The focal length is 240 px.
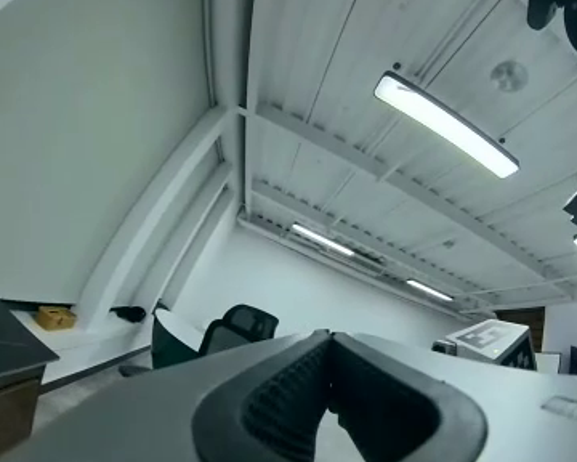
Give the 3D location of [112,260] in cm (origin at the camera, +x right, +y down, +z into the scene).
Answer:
(-127.3, 22.5, 159.4)

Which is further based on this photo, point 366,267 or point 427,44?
point 366,267

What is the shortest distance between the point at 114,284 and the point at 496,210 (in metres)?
3.596

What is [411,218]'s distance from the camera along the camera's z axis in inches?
114.70

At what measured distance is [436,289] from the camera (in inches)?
158.13

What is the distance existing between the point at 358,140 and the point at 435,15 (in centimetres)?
129.8

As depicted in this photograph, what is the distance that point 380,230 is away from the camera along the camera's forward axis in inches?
140.92

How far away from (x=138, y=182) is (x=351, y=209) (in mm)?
2668

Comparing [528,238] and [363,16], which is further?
[528,238]

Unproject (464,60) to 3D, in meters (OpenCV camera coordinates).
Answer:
(1.057, -1.063, 1.042)

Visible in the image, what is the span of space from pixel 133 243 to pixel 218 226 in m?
2.140

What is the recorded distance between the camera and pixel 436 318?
430.7 cm

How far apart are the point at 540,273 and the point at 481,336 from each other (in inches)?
156.49

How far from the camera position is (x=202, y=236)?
11.826ft

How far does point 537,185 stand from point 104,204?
3410 mm

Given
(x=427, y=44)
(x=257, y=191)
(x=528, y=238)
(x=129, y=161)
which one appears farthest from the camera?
(x=257, y=191)

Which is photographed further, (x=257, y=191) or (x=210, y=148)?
(x=257, y=191)

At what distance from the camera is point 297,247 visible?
4.603 m

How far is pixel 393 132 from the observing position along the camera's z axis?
6.108 feet

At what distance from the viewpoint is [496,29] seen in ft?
2.540

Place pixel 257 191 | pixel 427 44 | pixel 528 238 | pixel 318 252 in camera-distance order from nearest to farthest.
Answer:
1. pixel 427 44
2. pixel 528 238
3. pixel 257 191
4. pixel 318 252

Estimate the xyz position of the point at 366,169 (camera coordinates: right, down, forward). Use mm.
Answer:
(753, -607, 2225)

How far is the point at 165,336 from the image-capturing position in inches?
78.53
